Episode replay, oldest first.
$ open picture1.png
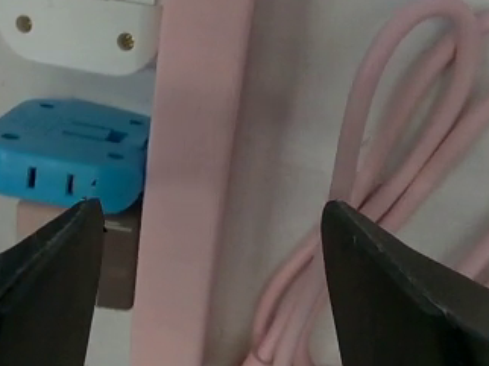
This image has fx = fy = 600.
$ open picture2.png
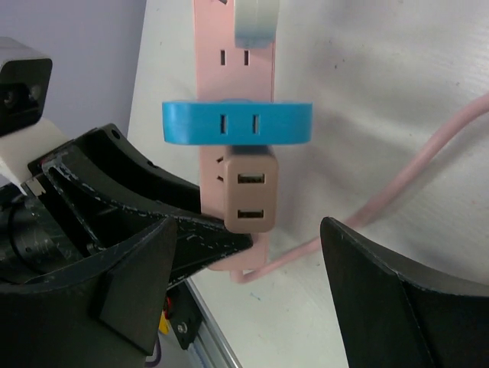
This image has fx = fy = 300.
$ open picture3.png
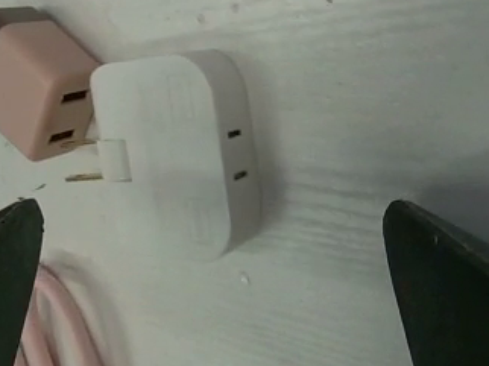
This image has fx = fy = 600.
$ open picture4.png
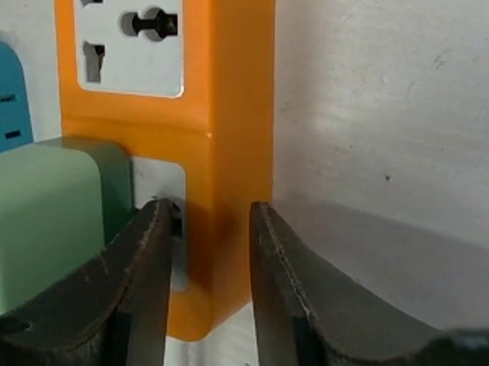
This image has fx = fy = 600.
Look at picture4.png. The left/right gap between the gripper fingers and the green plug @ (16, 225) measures 39 mm to the left.
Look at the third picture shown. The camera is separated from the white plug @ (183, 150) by 181 mm.
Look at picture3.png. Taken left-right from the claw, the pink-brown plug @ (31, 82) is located 62 mm to the left.
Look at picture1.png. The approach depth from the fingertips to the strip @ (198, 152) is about 41 mm.
